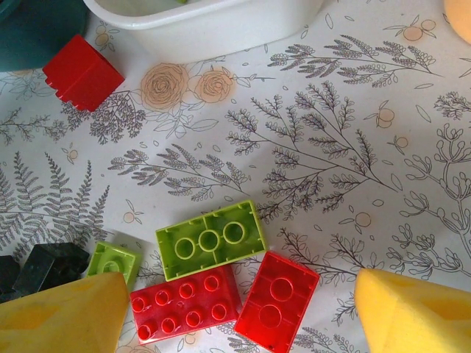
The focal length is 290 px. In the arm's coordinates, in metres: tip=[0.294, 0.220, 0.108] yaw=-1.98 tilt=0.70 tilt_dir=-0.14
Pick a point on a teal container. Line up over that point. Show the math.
Teal container: pixel (37, 27)
Where the gripper would land: (268, 267)
Error right in the picture ~ -0.157 m
Error up in the picture ~ 0.166 m
Picture right, in the arm's axes = (cos(yaw), sin(yaw)) = (cos(-1.98), sin(-1.98)) = (-0.398, -0.917)
Picture up, in the arm's axes = (-sin(yaw), cos(yaw)) = (0.917, -0.398)
Move = error right * picture right + error up * picture up = -0.157 * (-0.398, -0.917) + 0.166 * (0.917, -0.398) = (0.215, 0.078) m
Goal = tip + move = (0.294, 0.220) + (0.215, 0.078) = (0.509, 0.298) m
Length of the move = sqrt(0.215**2 + 0.078**2) = 0.229 m
Lined up before the move (within 0.02 m)? 0.229 >= 0.02, so no
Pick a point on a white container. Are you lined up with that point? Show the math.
White container: pixel (202, 29)
Where the gripper would land: (268, 267)
Error right in the picture ~ -0.031 m
Error up in the picture ~ 0.138 m
Picture right, in the arm's axes = (cos(yaw), sin(yaw)) = (cos(-1.98), sin(-1.98)) = (-0.398, -0.917)
Picture up, in the arm's axes = (-sin(yaw), cos(yaw)) = (0.917, -0.398)
Move = error right * picture right + error up * picture up = -0.031 * (-0.398, -0.917) + 0.138 * (0.917, -0.398) = (0.139, -0.026) m
Goal = tip + move = (0.294, 0.220) + (0.139, -0.026) = (0.433, 0.194) m
Length of the move = sqrt(0.139**2 + (-0.026)**2) = 0.141 m
Lined up (within 0.02 m)? 0.141 >= 0.02, so no
